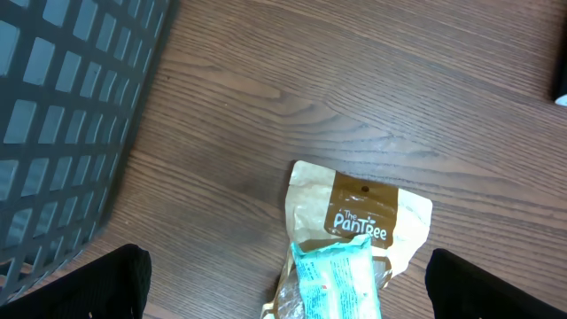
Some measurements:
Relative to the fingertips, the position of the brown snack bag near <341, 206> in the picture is higher.
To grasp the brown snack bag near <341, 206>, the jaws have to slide right.
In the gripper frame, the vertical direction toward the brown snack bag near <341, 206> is down.
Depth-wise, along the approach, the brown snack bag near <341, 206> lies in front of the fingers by 16.6 cm.
